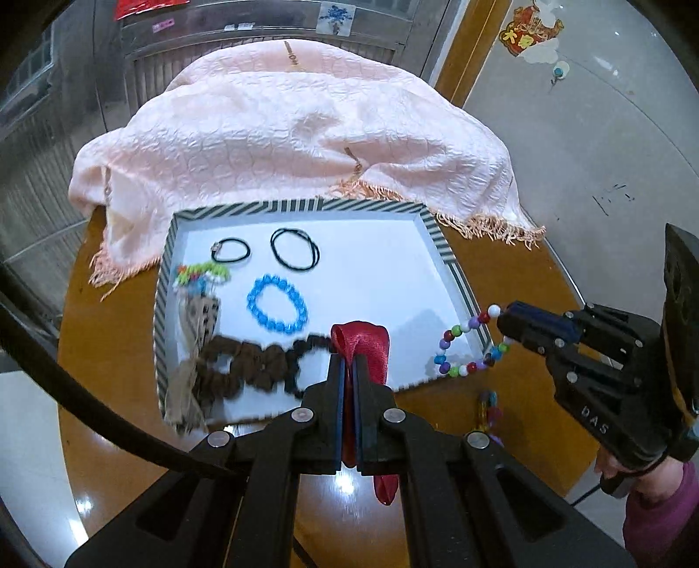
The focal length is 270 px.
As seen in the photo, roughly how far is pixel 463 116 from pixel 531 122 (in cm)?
20.3

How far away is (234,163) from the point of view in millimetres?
296

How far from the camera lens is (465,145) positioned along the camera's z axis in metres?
0.33

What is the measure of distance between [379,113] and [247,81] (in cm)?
22.2

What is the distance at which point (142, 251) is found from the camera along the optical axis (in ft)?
0.83

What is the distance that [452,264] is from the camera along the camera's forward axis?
12.55 inches

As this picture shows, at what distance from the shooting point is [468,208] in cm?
40.0

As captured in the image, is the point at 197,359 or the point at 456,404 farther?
the point at 456,404

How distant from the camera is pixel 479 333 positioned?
28.3 centimetres

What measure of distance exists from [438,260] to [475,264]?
0.08 m

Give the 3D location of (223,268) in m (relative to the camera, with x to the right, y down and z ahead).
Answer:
(-0.135, -0.026, 0.263)

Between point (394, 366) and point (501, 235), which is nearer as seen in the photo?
point (394, 366)

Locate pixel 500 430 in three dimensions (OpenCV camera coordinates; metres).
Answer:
(0.178, 0.162, 0.252)

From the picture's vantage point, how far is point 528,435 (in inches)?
9.93

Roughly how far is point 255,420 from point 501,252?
0.44 meters

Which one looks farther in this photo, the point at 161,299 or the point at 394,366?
the point at 394,366

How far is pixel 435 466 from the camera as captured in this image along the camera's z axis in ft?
0.17

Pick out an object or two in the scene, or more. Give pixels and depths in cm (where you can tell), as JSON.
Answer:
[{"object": "multicoloured bead bracelet", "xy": [462, 344]}, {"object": "striped tray", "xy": [450, 261], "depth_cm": 32.3}]
